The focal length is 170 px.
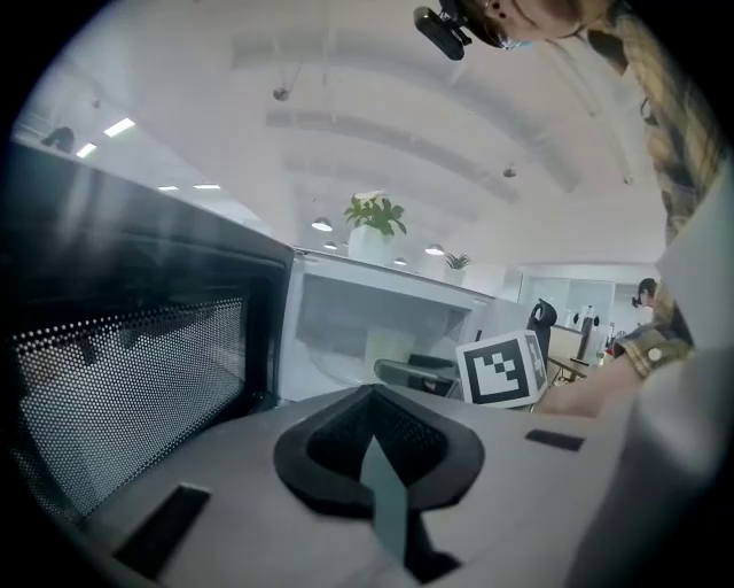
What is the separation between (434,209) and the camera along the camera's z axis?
4064 millimetres

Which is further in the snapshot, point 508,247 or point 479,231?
point 479,231

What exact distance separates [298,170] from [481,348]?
4924 millimetres

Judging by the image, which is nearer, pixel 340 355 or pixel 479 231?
pixel 340 355

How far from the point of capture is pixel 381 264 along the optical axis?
12.04 inches

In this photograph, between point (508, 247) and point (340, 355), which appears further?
point (508, 247)

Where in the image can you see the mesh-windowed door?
(127,369)

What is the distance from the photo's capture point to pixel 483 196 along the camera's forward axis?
3.164 meters

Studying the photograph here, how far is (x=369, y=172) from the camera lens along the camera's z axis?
341.1cm

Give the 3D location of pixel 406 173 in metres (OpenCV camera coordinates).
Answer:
(0.807, -2.611, 3.235)

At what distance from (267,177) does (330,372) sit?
4948 mm

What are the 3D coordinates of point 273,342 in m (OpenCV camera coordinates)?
(-0.121, 0.060, 0.200)

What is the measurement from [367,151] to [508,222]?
3.595 m

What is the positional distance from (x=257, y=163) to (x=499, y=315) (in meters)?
4.764

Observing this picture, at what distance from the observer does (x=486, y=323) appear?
27.0 centimetres

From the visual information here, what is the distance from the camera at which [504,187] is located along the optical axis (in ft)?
8.856

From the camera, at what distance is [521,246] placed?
3149 mm

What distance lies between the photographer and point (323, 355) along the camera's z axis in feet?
1.216
